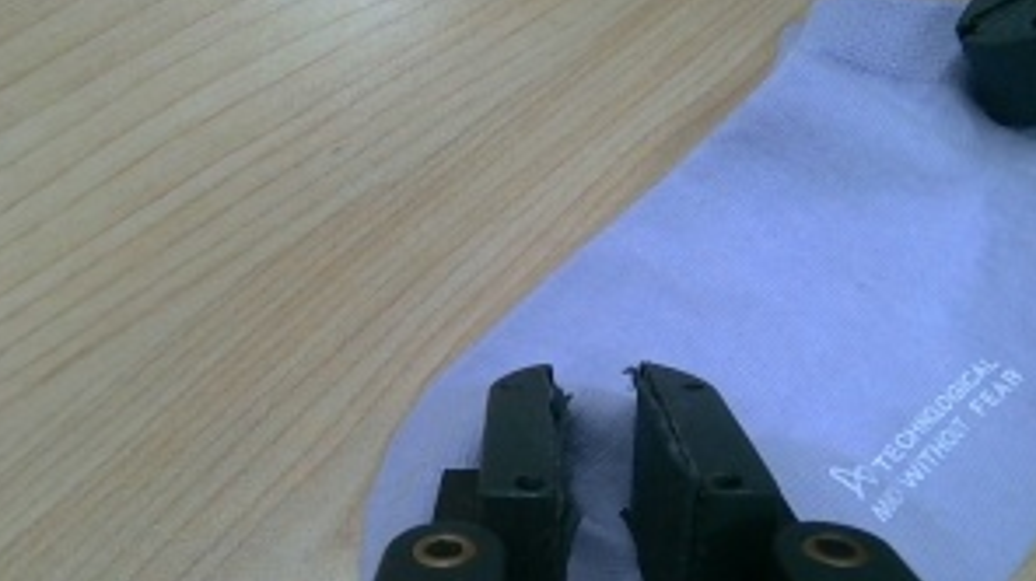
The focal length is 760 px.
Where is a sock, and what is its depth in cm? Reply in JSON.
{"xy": [932, 278], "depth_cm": 12.2}
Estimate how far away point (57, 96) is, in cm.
15.2
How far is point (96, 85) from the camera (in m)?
0.153
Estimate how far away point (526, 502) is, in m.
0.076
